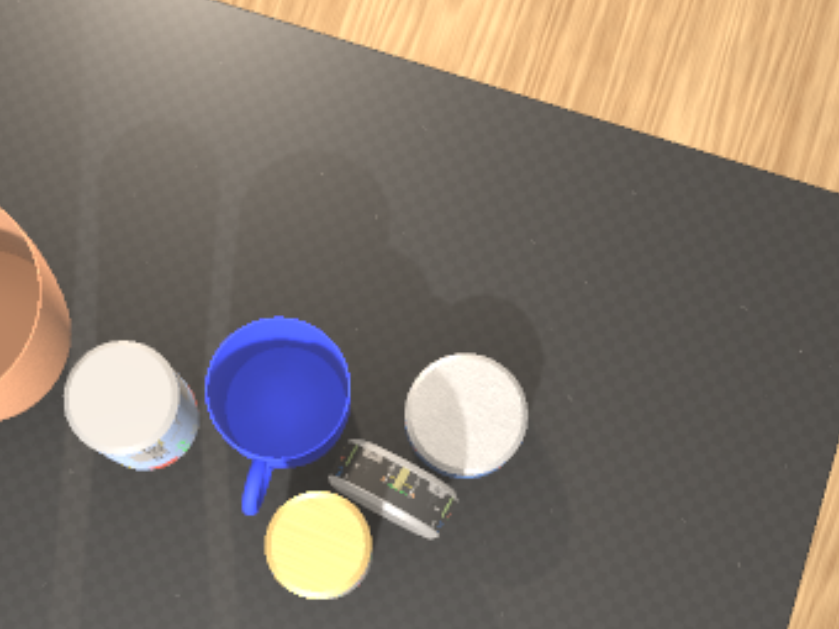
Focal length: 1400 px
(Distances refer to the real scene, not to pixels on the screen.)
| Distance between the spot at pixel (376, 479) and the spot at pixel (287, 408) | 11.8 cm |
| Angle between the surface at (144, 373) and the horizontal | 0 degrees |
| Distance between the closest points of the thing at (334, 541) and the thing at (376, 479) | 0.8 cm |
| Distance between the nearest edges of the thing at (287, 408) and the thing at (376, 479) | 0.7 cm |
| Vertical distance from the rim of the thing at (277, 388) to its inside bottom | 8.2 cm |
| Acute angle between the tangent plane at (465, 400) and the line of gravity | 90 degrees |
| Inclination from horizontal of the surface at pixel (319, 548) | 0 degrees |
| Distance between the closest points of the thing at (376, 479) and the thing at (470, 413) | 1.1 cm |
